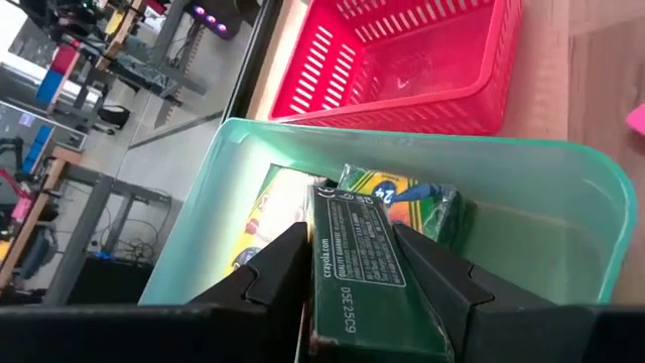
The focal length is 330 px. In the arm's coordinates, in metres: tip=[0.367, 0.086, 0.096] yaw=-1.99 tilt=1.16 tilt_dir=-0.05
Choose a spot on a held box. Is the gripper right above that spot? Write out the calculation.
Held box: at (355, 274)
Going straight down, the gripper lands at: (354, 240)
Error right in the picture ≈ 0.012 m
Error up in the picture ≈ -0.021 m
Picture right, in the arm's axes = (cos(yaw), sin(yaw)) = (cos(-1.99), sin(-1.99)) = (-0.407, -0.913)
Picture up, in the arm's axes = (-sin(yaw), cos(yaw)) = (0.913, -0.407)
Move = error right × picture right + error up × picture up = 0.012 × (-0.407, -0.913) + (-0.021) × (0.913, -0.407) = (-0.024, -0.002) m
Target = tip + move = (0.367, 0.086) + (-0.024, -0.002) = (0.343, 0.084) m
Length of the move = √((-0.024)² + (-0.002)²) = 0.024 m
Lined up (within 0.02 m)? 0.024 ≥ 0.02, so no
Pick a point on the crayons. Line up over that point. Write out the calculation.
Crayons: at (405, 202)
Going straight down, the gripper lands at: (354, 240)
Error right in the picture ≈ 0.000 m
Error up in the picture ≈ 0.040 m
Picture right, in the arm's axes = (cos(yaw), sin(yaw)) = (cos(-1.99), sin(-1.99)) = (-0.407, -0.913)
Picture up, in the arm's axes = (-sin(yaw), cos(yaw)) = (0.913, -0.407)
Move = error right × picture right + error up × picture up = 0.000 × (-0.407, -0.913) + 0.040 × (0.913, -0.407) = (0.037, -0.016) m
Target = tip + move = (0.367, 0.086) + (0.037, -0.016) = (0.404, 0.070) m
Length of the move = √(0.037² + (-0.016)²) = 0.040 m
Lined up already (within 0.02 m)? 0.040 ≥ 0.02, so no
